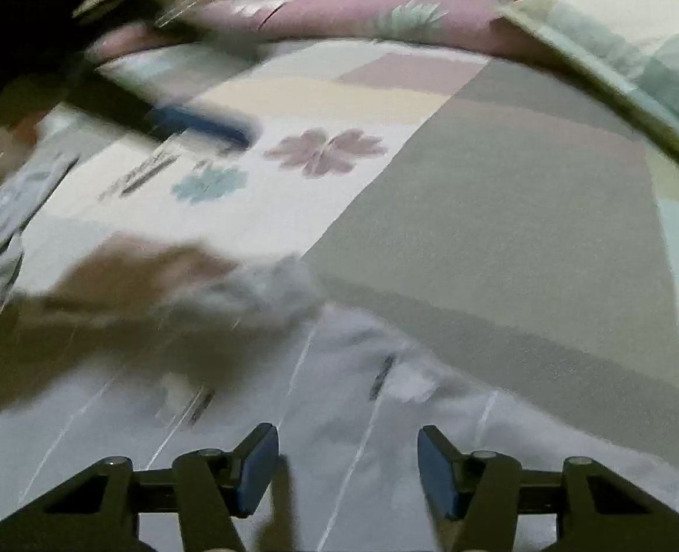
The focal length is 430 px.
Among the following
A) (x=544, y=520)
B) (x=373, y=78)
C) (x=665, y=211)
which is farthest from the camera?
(x=373, y=78)

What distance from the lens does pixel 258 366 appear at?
7.90 inches

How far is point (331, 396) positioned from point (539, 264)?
162 mm

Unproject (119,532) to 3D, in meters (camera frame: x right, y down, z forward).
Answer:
(-0.035, 0.039, 0.053)

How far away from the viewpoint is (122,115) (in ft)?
0.679

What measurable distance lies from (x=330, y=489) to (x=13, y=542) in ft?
0.424

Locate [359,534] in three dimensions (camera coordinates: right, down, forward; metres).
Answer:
(0.007, 0.095, 0.140)

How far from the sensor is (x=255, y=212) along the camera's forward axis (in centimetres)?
32.2

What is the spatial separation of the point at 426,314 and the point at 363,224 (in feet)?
0.305

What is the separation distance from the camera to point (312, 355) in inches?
7.80

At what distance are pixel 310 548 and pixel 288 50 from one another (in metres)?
0.843

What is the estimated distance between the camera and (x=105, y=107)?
0.661 ft

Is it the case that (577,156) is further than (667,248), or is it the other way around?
(577,156)

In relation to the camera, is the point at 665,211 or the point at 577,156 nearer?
the point at 665,211

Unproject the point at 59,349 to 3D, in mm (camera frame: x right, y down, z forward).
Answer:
(-170, 39, 222)

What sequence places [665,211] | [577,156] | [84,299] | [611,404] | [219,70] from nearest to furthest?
[611,404]
[84,299]
[665,211]
[577,156]
[219,70]

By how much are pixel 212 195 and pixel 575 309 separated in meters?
0.287

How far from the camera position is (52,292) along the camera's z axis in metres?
0.272

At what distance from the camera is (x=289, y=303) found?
21.7 centimetres

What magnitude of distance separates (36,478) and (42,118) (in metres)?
0.177

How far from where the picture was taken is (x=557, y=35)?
0.556 meters

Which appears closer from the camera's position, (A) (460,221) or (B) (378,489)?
(B) (378,489)

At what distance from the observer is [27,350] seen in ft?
0.734
